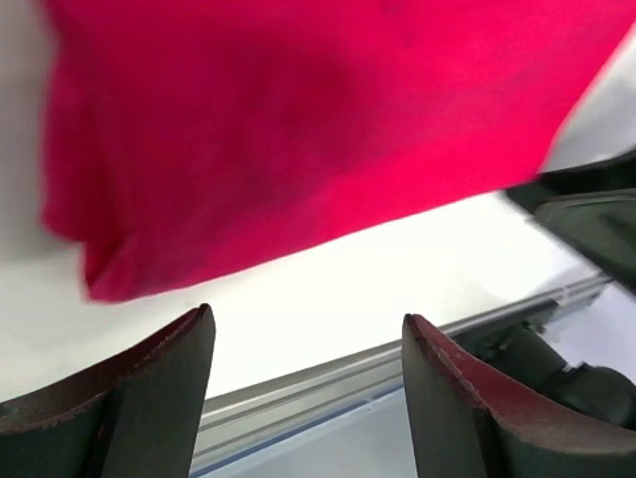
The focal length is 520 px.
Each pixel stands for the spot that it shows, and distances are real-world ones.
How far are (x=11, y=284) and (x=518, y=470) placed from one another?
0.150 meters

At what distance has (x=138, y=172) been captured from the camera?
13.1 centimetres

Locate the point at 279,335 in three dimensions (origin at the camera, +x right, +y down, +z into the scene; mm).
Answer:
(-20, 51, 270)

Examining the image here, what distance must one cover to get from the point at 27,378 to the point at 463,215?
0.234 m

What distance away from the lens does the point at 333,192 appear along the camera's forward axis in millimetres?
191

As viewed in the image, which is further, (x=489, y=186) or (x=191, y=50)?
(x=489, y=186)

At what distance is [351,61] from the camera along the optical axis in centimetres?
14.3

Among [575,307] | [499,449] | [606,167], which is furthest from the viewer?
[575,307]

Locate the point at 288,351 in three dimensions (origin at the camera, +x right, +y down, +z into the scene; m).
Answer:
(-0.016, 0.063, 0.289)

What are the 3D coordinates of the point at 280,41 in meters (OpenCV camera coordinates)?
(-0.009, -0.048, 0.128)

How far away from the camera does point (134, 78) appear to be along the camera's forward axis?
0.114 meters

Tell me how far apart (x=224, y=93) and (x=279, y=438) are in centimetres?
28.9

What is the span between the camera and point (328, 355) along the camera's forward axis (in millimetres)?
323

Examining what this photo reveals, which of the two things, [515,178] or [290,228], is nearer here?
[290,228]

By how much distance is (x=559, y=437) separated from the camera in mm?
63

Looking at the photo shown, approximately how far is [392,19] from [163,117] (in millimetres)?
69

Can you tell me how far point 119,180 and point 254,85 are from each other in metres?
0.041

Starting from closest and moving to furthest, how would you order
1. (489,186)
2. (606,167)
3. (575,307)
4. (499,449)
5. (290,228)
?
(499,449)
(290,228)
(489,186)
(606,167)
(575,307)

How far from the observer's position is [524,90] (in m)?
0.209

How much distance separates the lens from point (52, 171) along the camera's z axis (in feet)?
0.421

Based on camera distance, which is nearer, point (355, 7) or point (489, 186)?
point (355, 7)

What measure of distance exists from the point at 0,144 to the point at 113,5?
4.9 centimetres

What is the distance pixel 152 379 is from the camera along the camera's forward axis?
0.325 ft
